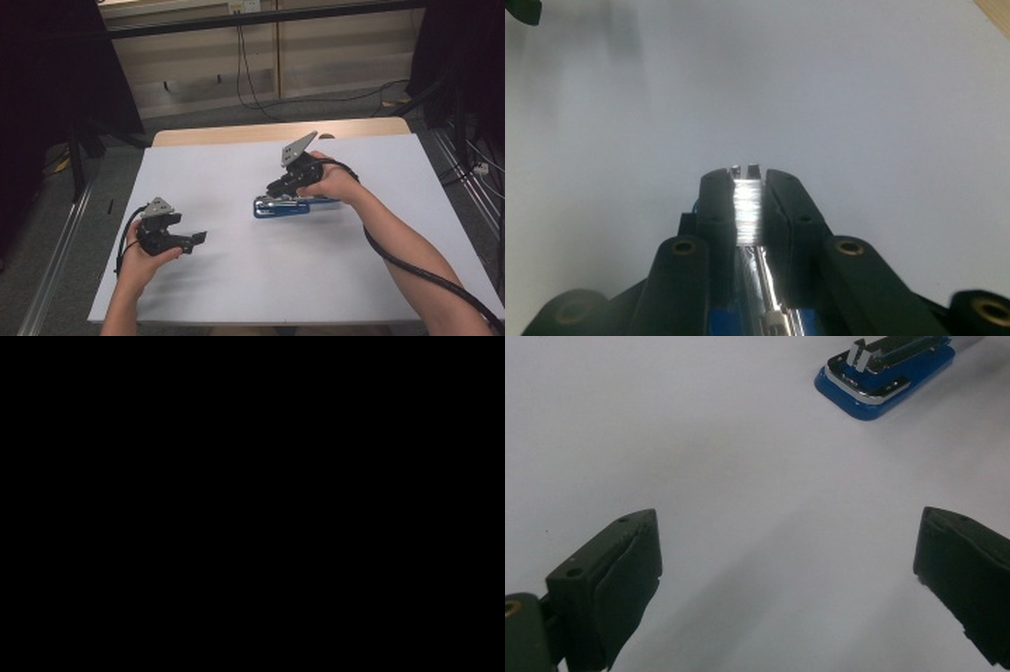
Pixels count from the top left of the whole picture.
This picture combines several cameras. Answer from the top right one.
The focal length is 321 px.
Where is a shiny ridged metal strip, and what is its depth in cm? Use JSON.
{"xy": [745, 211], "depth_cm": 9.8}
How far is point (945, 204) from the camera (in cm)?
18.2
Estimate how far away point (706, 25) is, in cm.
27.6
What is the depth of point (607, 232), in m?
0.18
